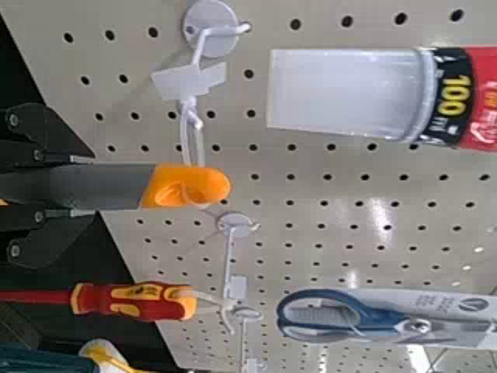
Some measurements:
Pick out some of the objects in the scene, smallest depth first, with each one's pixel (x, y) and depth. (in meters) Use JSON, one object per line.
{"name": "blue-handled scissors", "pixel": [347, 317], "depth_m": 0.241}
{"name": "white hook", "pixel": [232, 226], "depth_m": 0.315}

